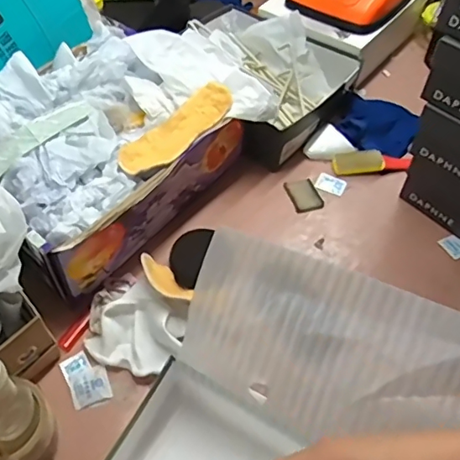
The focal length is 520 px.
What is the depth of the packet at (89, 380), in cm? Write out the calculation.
Edge pixels: (77, 352), (96, 404)
True size ≈ 7.0 cm
Apparent size = √((96 − 77)² + (404 − 352)²) = 55 px
Depth = focal length × true size / apparent size = 520 × 7.0 / 55 = 66.2 cm
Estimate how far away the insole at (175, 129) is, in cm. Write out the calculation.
Edge pixels: (124, 172), (230, 92)
True size ≈ 19.3 cm
Apparent size = √((230 − 124)² + (172 − 92)²) = 133 px
Depth = focal length × true size / apparent size = 520 × 19.3 / 133 = 75.5 cm
